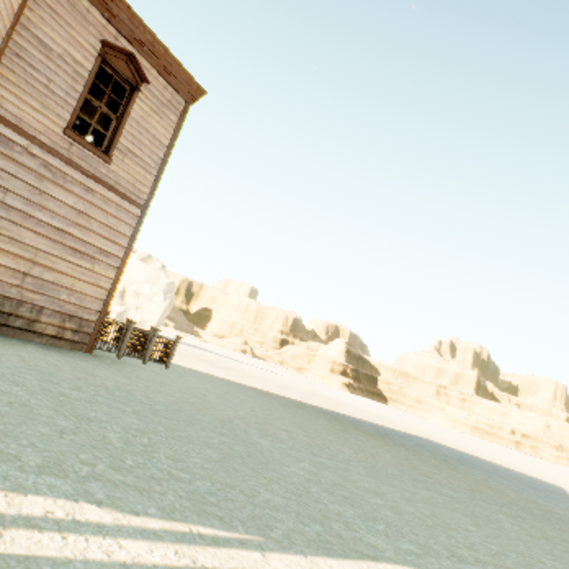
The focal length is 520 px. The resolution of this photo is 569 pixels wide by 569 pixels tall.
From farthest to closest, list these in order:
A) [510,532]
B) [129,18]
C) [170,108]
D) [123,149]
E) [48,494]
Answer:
[170,108] → [123,149] → [129,18] → [510,532] → [48,494]

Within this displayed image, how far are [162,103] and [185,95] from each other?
0.75 meters

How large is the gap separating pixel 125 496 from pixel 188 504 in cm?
49

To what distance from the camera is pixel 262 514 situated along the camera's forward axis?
4275 mm

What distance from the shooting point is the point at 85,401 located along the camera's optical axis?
6.70 m

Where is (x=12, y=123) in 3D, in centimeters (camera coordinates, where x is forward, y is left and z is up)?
(996, 481, 286)

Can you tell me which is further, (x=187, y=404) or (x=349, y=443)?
(x=349, y=443)

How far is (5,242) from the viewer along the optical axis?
10384mm

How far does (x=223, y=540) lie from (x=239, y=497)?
44.3 inches

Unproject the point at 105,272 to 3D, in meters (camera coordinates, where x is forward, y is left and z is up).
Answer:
(12.58, 4.07, 0.26)

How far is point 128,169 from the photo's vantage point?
40.9ft

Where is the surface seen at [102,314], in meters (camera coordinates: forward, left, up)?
(12.75, 4.22, -0.74)

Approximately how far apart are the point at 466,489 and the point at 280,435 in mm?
4186

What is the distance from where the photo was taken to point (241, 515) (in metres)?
4.06

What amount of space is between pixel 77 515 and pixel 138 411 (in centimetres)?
413

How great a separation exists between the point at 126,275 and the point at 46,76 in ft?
134

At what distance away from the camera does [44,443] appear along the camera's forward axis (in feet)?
14.3

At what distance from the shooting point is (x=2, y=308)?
1062 cm

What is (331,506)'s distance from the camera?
5.29m

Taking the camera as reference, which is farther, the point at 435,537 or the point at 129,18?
the point at 129,18

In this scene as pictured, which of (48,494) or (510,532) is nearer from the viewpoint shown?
(48,494)

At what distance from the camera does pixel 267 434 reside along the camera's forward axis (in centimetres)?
896

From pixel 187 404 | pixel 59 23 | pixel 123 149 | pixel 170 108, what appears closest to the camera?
pixel 187 404
